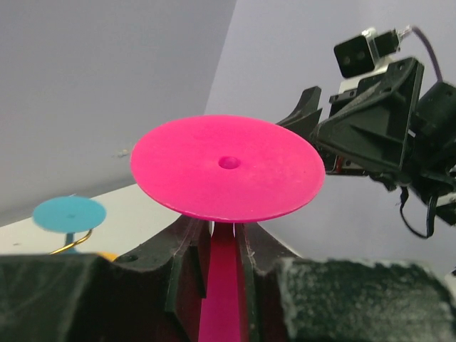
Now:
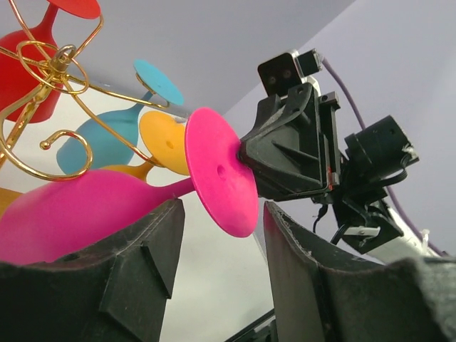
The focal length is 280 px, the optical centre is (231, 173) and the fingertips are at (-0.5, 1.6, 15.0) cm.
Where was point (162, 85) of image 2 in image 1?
[75, 213]
